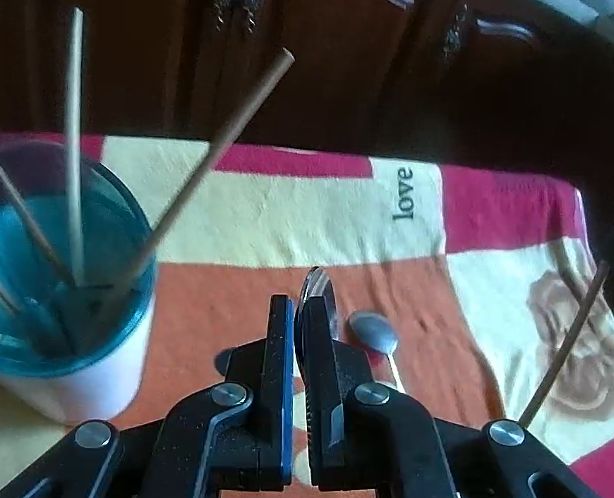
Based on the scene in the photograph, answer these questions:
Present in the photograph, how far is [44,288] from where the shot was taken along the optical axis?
217 millimetres

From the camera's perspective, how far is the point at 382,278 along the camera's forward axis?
0.401 m

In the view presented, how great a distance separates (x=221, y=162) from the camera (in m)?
0.373

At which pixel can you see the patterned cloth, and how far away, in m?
(301, 197), 0.395 m

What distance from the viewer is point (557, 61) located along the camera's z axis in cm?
83.1

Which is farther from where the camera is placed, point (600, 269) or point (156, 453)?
point (600, 269)

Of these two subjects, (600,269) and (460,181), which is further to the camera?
(460,181)

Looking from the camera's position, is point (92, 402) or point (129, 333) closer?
point (129, 333)

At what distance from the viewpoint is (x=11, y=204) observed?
0.651 ft

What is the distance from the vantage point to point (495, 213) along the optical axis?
18.52 inches

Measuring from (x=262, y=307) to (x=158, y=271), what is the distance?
8.9cm

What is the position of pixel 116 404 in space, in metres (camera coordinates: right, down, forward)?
(-0.115, 0.098, 0.238)

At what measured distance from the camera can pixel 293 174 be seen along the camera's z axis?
1.296ft

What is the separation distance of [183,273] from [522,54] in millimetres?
860

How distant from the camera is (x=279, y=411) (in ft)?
0.258

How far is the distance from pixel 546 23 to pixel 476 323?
0.751m

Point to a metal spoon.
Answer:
[318,287]

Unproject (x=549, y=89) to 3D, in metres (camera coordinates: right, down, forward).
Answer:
(0.597, -0.374, 0.891)

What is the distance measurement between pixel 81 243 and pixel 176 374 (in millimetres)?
117
